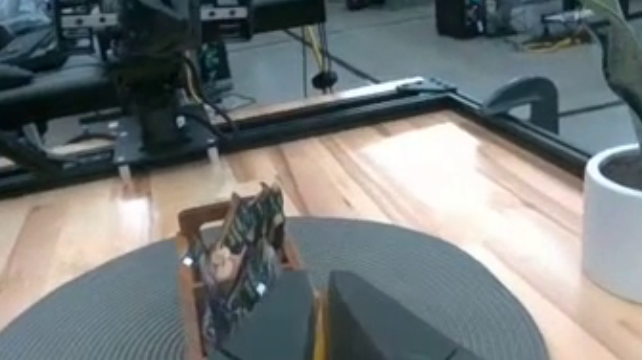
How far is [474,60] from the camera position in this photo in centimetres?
455.0

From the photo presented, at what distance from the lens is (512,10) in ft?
17.04

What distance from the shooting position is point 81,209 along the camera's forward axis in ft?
2.13

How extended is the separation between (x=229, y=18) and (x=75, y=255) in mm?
266

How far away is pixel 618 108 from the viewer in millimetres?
3322

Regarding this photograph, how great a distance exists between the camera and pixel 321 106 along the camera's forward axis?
0.83 metres

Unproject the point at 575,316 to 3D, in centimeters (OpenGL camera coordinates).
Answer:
(15.7, -8.5, -39.9)

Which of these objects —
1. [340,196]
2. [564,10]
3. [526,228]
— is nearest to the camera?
[526,228]

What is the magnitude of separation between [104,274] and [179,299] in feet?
0.29

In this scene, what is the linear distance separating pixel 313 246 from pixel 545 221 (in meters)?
0.19

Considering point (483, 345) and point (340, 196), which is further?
point (340, 196)

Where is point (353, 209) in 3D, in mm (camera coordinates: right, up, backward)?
(28, -28, -577)

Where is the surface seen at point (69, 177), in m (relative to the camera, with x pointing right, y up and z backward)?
(-0.301, 0.003, -0.717)

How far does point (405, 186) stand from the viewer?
0.61 m

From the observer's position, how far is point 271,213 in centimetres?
40.6

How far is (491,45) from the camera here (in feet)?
16.14

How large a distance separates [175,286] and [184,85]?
33.5 cm

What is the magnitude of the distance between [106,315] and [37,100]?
642 mm

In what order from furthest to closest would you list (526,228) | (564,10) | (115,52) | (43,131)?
(564,10) > (43,131) > (115,52) > (526,228)

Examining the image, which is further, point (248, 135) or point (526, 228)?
point (248, 135)

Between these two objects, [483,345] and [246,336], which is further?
[483,345]

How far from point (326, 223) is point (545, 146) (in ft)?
0.79

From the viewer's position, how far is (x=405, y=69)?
14.963 feet
